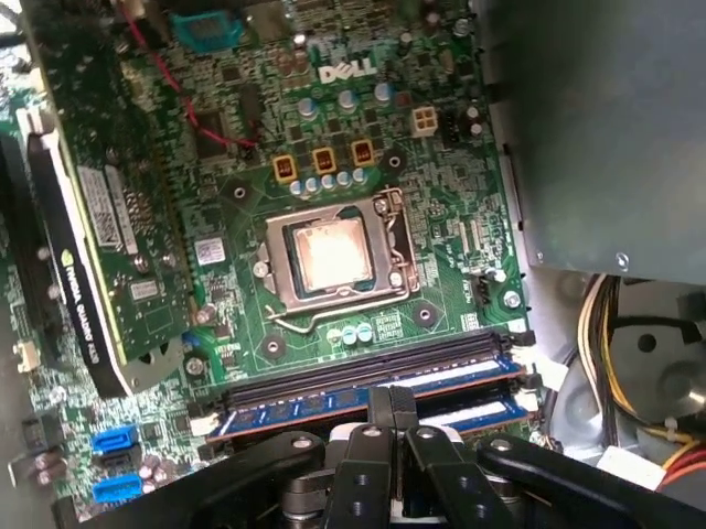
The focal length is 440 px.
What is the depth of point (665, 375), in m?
0.23
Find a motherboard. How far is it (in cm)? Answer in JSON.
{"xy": [282, 198], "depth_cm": 20.7}
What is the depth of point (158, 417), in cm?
21.2
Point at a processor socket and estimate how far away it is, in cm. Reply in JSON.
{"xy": [342, 254], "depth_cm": 20.5}
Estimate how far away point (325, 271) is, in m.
0.20
